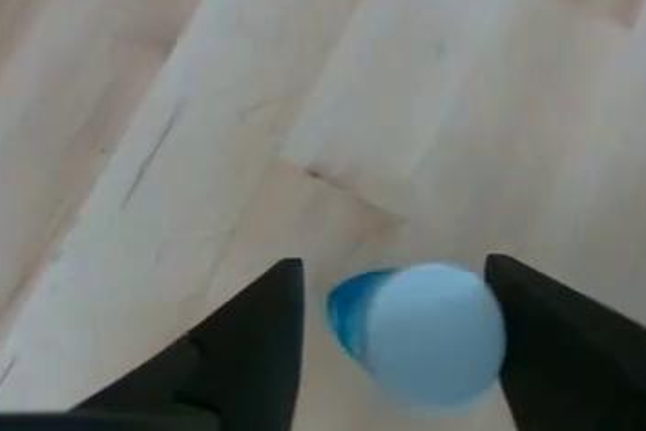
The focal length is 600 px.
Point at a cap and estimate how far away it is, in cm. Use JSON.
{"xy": [435, 336], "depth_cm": 8.9}
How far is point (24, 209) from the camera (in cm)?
17.8
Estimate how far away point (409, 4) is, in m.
0.195
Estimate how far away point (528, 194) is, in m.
0.185
